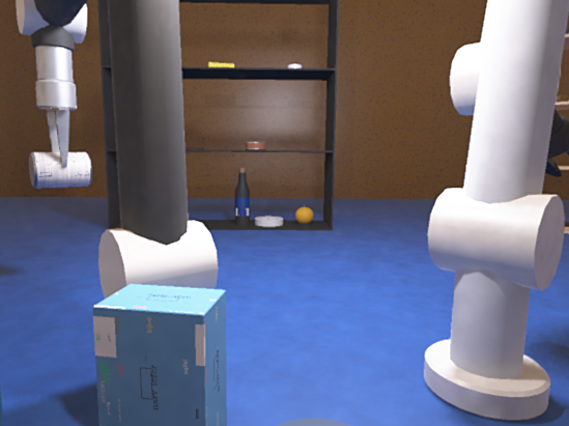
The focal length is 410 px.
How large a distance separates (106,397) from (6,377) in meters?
0.28

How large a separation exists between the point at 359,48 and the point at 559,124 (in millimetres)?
2263

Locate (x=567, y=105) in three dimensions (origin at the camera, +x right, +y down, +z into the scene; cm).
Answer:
(108.6, -41.4, 162.3)

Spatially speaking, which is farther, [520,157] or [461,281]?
[461,281]

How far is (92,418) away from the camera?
17.78 inches

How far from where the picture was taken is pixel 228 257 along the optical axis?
1174 millimetres

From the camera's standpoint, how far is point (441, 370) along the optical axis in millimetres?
504

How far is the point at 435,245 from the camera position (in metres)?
0.51

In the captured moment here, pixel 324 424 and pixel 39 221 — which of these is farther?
pixel 39 221

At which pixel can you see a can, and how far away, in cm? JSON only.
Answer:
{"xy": [56, 173], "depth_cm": 83.6}

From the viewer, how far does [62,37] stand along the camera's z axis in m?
0.81

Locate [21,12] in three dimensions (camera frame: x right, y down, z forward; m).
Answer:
(-0.508, -0.386, 0.783)

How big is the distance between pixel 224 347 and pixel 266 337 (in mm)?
284

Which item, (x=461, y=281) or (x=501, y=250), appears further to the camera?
(x=461, y=281)

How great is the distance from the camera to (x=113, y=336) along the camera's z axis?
34.2 centimetres

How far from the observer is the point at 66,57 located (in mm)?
828

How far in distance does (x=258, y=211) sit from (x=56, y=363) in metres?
1.58

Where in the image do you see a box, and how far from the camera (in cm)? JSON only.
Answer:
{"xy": [162, 374], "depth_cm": 34.1}

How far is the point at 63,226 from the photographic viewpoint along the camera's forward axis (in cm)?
163.5
